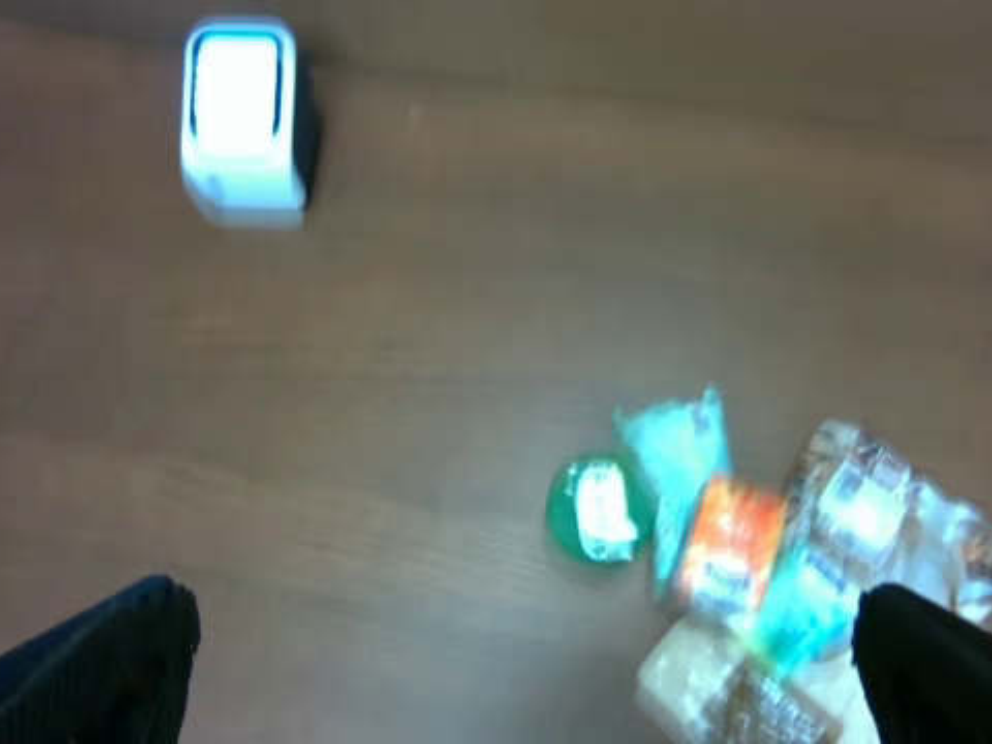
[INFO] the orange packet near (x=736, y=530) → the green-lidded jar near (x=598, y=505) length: 3.4 inches
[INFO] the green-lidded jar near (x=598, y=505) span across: 2.5 inches
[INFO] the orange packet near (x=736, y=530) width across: 2.0 inches
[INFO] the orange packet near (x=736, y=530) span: 3.2 inches
